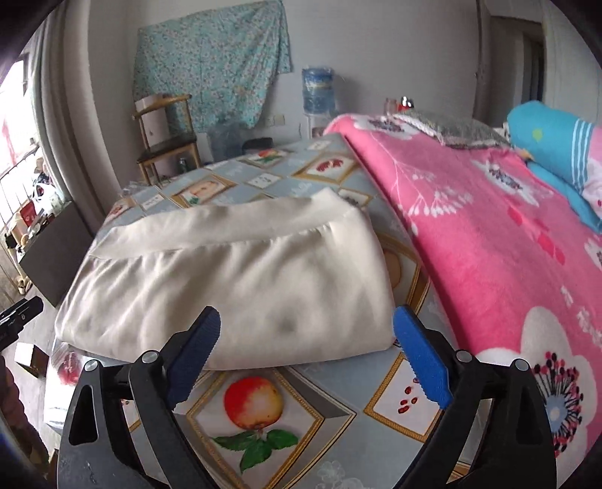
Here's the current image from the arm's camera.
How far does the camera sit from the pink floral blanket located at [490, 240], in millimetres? Maybe 259 millimetres.
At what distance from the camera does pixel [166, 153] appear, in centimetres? Its depth is about 112.7 centimetres.
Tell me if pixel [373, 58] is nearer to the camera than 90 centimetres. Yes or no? no
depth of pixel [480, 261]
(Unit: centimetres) That's 23.7 centimetres.
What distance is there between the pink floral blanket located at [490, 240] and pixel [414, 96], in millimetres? Approximately 2198 millimetres.
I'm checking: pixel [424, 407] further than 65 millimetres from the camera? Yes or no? yes
